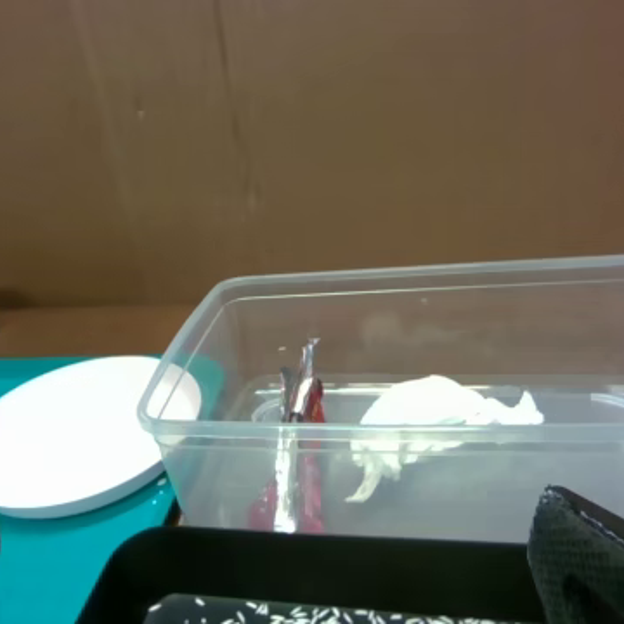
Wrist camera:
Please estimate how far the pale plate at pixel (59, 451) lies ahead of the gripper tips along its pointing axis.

26.4 centimetres

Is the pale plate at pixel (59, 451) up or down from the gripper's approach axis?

down

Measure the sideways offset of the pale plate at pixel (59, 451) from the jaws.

15.2 centimetres left

